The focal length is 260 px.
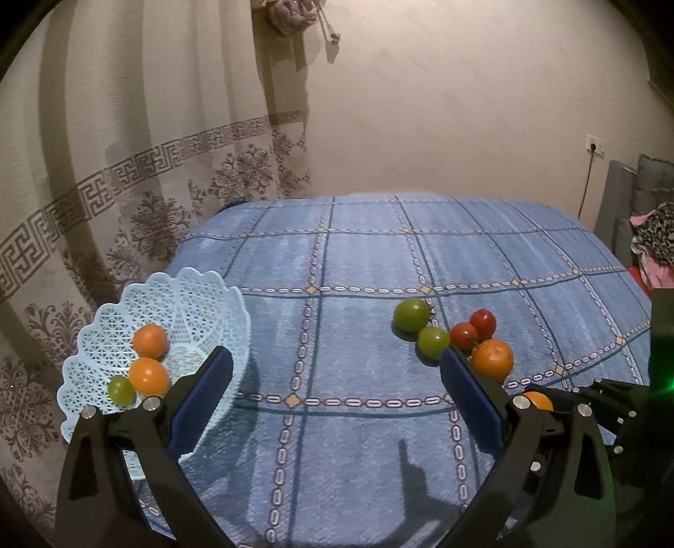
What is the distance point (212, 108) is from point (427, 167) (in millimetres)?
887

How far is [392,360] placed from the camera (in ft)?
0.701

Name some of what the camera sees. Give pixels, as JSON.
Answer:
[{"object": "green fruit", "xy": [122, 390]}, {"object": "lace basket", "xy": [199, 290]}]

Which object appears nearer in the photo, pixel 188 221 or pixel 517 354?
pixel 517 354

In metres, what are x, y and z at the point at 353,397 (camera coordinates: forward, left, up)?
(0.188, -0.015, -0.094)

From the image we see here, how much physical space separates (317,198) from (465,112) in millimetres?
850

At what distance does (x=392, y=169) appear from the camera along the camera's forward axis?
1039mm

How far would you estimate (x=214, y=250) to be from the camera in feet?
1.190

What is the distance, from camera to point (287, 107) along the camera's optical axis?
0.874 meters

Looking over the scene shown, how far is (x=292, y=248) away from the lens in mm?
351

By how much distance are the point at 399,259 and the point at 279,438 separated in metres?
0.247

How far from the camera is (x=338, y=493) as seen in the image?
0.421 feet

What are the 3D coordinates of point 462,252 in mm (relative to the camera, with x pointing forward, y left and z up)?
(327, -177, 34)

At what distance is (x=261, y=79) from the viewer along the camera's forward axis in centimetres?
73.1

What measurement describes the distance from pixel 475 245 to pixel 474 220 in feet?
0.306

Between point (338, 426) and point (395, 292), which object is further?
point (395, 292)

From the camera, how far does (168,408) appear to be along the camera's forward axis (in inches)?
2.44
